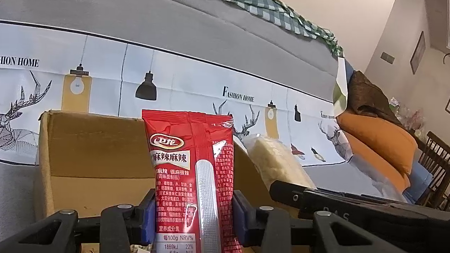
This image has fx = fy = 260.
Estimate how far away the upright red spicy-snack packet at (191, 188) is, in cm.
13.8
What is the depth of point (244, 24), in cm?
74.2
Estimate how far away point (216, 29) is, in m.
0.692
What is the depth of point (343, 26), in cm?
124.2
